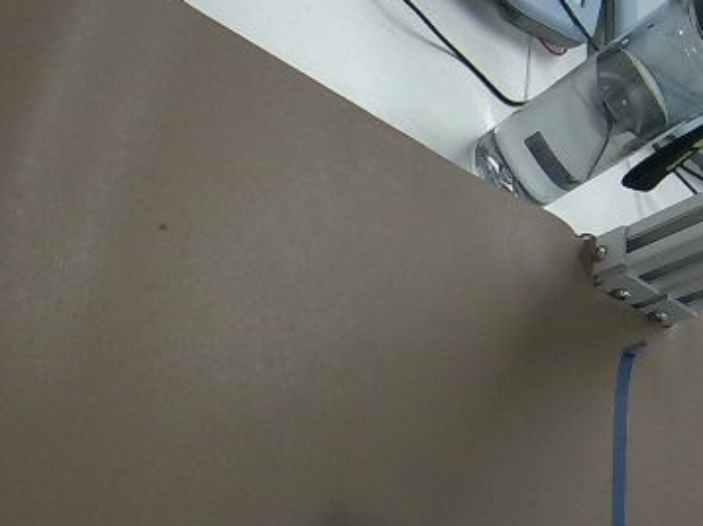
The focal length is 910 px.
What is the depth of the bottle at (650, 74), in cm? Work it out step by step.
True size ≈ 6.8 cm
Opposite edges: (622, 35), (686, 124)
Size in pixels = √((686 - 622)² + (124 - 35)²) = 110 px
Depth = focal length · true size / size in pixels = 910 · 6.8 / 110 = 56.3 cm
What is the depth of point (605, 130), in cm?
59.0
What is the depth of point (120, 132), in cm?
38.3
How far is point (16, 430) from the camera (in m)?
0.319
